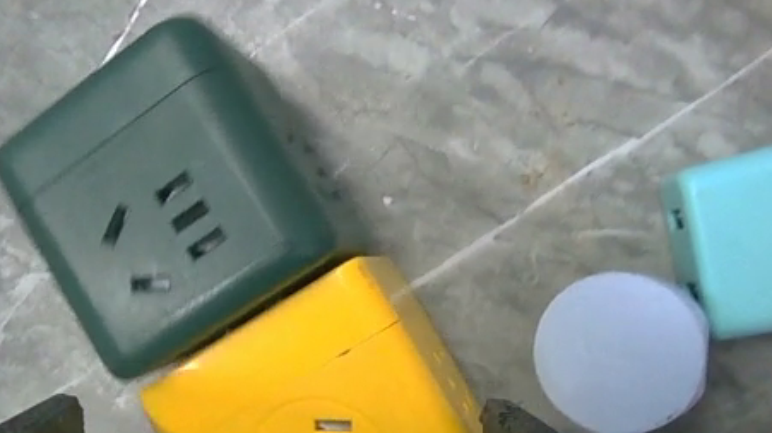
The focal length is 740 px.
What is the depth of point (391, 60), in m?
0.201
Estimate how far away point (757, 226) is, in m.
0.160
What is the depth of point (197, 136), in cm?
14.5
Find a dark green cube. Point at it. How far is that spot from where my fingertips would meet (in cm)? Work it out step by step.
Where the fingertips would meet: at (279, 411), depth ~ 14.9 cm
Dark green cube: at (185, 214), depth ~ 14.5 cm
Forward = object depth - fingertip depth = 14.5 - 14.9 = -0.4 cm
Right of the fingertips ~ -1.8 cm
Down from the fingertips ~ -3.9 cm
Total distance = sqrt(forward**2 + right**2 + down**2) = sqrt((-0.4)**2 + (-1.8)**2 + (-3.9)**2) = 4.3 cm
